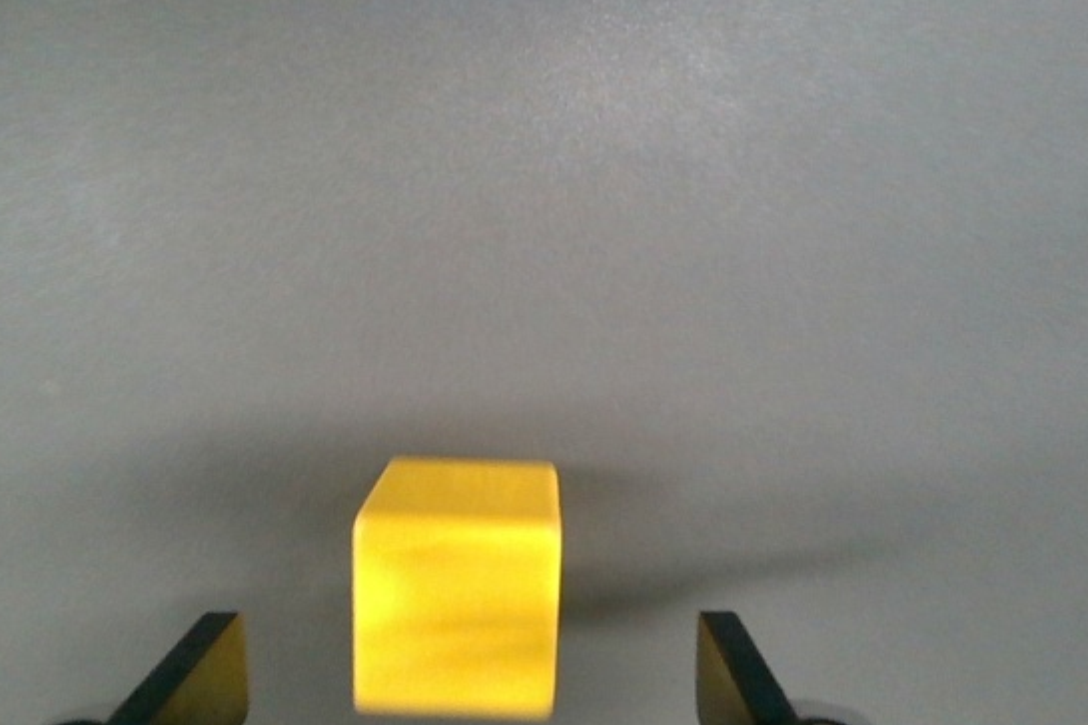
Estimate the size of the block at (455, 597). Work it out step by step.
Actual size ≈ 6.5 cm
Endpoints: (452, 718), (460, 461)
Size in pixels = √((460 - 452)² + (718 - 461)²) = 257 px
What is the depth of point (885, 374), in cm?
21.8
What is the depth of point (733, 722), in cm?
12.3
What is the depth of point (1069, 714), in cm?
23.3
